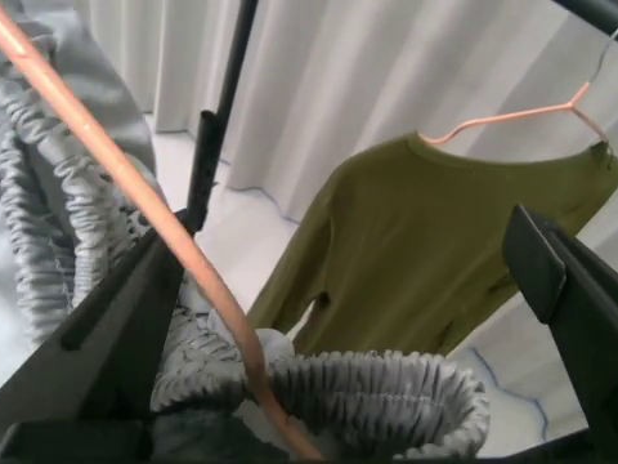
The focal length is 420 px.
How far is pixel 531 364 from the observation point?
1.315 meters

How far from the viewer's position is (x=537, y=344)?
1.268 metres

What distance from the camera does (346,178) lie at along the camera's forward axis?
408 millimetres

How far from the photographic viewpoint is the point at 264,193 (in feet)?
5.288

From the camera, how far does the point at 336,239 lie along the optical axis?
18.23 inches

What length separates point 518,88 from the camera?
910mm

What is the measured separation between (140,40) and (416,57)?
3.238ft

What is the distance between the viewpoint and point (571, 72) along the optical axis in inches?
33.90

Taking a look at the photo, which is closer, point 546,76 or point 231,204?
point 546,76

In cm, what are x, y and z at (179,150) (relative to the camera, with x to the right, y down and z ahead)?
(-49.7, -31.4, 159.9)

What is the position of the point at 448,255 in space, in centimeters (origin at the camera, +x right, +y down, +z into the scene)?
(18.8, 3.2, 55.5)

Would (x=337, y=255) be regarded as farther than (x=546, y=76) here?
No

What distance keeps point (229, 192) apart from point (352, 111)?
58.5 centimetres

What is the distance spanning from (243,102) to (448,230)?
3.377 feet

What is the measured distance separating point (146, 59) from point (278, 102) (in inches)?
21.56

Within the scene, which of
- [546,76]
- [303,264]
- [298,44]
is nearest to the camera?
[303,264]

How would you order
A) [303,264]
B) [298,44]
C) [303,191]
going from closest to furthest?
1. [303,264]
2. [298,44]
3. [303,191]

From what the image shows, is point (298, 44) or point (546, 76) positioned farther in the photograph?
point (298, 44)

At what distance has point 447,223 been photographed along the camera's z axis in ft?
1.665

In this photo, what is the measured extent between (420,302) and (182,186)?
108.5 cm

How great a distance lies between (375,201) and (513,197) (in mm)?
188

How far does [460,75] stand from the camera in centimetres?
98.8

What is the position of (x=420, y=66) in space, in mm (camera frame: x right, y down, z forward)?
(274, -407, 1010)
